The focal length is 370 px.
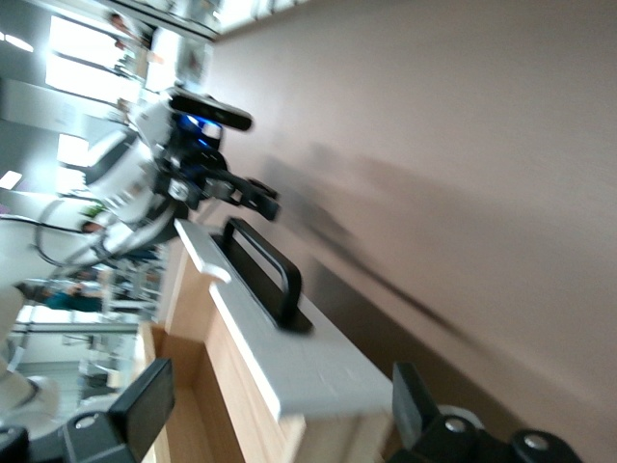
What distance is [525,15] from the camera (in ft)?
0.966

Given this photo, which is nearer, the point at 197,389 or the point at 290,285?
the point at 290,285

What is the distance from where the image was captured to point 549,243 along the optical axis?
26.0 centimetres

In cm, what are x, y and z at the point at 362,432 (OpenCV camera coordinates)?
(2.9, 11.0, 20.4)

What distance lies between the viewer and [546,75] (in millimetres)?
274

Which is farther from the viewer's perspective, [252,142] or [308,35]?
[252,142]

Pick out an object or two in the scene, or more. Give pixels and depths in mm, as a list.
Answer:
- panel (289, 362): 209 mm

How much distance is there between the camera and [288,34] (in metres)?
0.690

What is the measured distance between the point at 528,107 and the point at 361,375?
236mm

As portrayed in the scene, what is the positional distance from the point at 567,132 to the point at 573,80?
37mm

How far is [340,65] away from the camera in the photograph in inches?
20.63

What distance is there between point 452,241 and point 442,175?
64 millimetres

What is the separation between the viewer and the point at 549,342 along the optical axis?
0.826ft

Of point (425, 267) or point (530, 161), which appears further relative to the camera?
point (425, 267)

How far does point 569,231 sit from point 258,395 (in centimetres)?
28.9

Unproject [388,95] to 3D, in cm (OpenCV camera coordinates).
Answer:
(8.9, -15.9, 42.7)

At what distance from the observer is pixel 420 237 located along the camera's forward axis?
361 millimetres

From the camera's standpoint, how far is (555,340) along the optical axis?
24.9 centimetres
